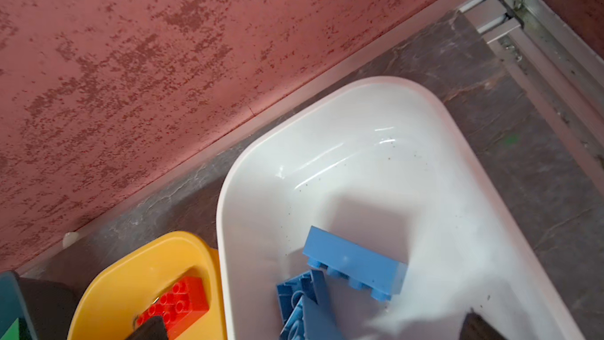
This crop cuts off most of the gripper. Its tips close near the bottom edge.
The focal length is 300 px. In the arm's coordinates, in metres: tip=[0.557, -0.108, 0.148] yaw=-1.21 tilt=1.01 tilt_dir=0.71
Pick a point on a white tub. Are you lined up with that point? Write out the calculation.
White tub: pixel (367, 168)
Spot straight below the gripper: (397, 325)
Error right in the picture ≈ -0.008 m
Error up in the picture ≈ 0.104 m
Picture right, in the arm's axes = (cos(yaw), sin(yaw)) = (cos(-1.21), sin(-1.21)) = (0.353, -0.936)
Picture up, in the arm's axes = (-sin(yaw), cos(yaw)) = (0.936, 0.353)
Move = error right · picture right + error up · picture up = -0.008 · (0.353, -0.936) + 0.104 · (0.936, 0.353) = (0.095, 0.044) m
Goal = tip + move = (0.557, -0.108) + (0.095, 0.044) = (0.652, -0.064) m
Distance to move = √(0.095² + 0.044²) = 0.105 m
Lined up (within 0.02 m)? 0.105 ≥ 0.02, so no
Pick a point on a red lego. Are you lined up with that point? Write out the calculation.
Red lego: pixel (181, 306)
Spot straight below the gripper: (397, 325)
Error right in the picture ≈ -0.178 m
Error up in the picture ≈ 0.014 m
Picture right, in the arm's axes = (cos(yaw), sin(yaw)) = (cos(-1.21), sin(-1.21)) = (0.353, -0.936)
Picture up, in the arm's axes = (-sin(yaw), cos(yaw)) = (0.936, 0.353)
Move = error right · picture right + error up · picture up = -0.178 · (0.353, -0.936) + 0.014 · (0.936, 0.353) = (-0.050, 0.172) m
Goal = tip + move = (0.557, -0.108) + (-0.050, 0.172) = (0.507, 0.064) m
Distance to move = √((-0.050)² + 0.172²) = 0.179 m
Lined up (within 0.02 m)? 0.179 ≥ 0.02, so no
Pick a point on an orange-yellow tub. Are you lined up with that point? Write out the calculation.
Orange-yellow tub: pixel (130, 284)
Spot straight below the gripper: (397, 325)
Error right in the picture ≈ -0.223 m
Error up in the picture ≈ 0.031 m
Picture right, in the arm's axes = (cos(yaw), sin(yaw)) = (cos(-1.21), sin(-1.21)) = (0.353, -0.936)
Picture up, in the arm's axes = (-sin(yaw), cos(yaw)) = (0.936, 0.353)
Move = error right · picture right + error up · picture up = -0.223 · (0.353, -0.936) + 0.031 · (0.936, 0.353) = (-0.050, 0.220) m
Goal = tip + move = (0.557, -0.108) + (-0.050, 0.220) = (0.507, 0.112) m
Distance to move = √((-0.050)² + 0.220²) = 0.226 m
Lined up (within 0.02 m)? 0.226 ≥ 0.02, so no
